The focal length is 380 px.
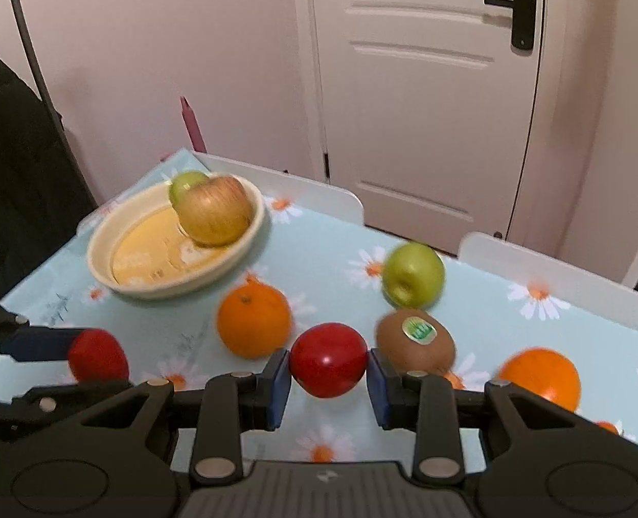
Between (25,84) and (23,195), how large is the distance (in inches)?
9.45

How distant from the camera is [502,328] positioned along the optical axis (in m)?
0.282

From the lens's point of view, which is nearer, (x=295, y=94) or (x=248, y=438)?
(x=248, y=438)

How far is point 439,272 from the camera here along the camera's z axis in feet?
0.934

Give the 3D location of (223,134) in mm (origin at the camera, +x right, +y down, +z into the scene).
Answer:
(-298, -390, 1127)

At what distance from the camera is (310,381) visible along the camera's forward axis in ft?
0.431

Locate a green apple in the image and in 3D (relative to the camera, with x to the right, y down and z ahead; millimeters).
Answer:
[413,274], at (71, 11, 281)

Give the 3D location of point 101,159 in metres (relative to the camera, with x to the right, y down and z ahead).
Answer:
(-0.535, -0.247, 0.811)

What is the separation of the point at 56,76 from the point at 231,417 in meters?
0.899

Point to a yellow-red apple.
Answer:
(214, 211)

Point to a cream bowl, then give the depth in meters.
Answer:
(116, 239), 0.403 meters

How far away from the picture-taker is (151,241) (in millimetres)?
404

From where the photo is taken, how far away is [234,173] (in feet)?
1.507

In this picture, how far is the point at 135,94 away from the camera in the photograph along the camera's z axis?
0.819 m

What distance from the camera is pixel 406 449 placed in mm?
220

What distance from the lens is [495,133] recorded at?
3.426 feet

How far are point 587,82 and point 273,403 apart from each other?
1.131 meters

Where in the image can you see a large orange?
(253, 320)

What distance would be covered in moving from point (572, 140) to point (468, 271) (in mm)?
903

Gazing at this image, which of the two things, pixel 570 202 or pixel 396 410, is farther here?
pixel 570 202

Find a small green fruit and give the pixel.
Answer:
(185,183)

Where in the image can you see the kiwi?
(415,343)
